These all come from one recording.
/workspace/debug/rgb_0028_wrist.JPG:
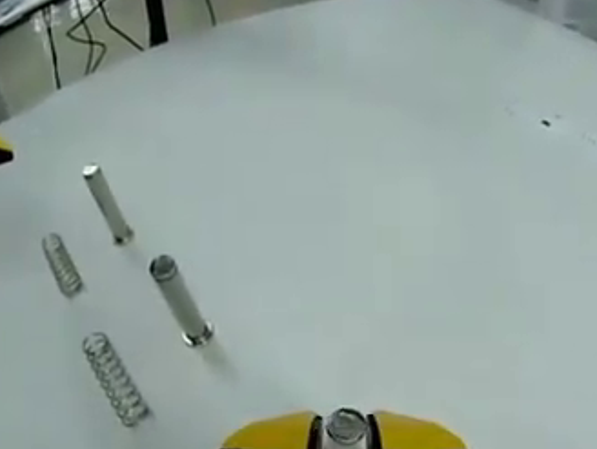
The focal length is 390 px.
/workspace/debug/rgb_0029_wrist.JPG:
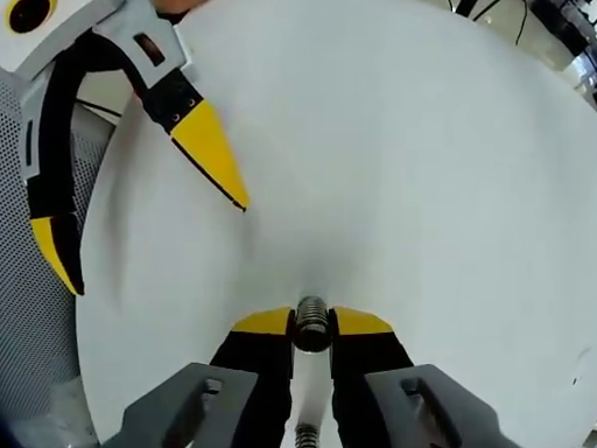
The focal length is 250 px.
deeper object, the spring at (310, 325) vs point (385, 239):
point (385, 239)
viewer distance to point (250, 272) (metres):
0.143
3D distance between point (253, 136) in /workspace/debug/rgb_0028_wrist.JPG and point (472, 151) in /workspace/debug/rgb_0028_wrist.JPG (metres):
0.184
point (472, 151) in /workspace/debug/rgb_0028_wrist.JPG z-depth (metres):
0.295
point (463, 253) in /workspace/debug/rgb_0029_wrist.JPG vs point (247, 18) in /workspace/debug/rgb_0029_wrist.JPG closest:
point (463, 253) in /workspace/debug/rgb_0029_wrist.JPG
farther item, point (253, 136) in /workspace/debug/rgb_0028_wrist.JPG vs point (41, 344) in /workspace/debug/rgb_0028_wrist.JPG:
point (253, 136) in /workspace/debug/rgb_0028_wrist.JPG
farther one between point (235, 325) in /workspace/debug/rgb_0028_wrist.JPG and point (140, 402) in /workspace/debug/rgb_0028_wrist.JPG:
point (235, 325) in /workspace/debug/rgb_0028_wrist.JPG
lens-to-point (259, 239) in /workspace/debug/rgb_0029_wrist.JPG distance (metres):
0.147
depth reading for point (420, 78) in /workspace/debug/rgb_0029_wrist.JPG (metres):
0.166
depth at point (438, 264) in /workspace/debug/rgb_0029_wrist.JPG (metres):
0.141
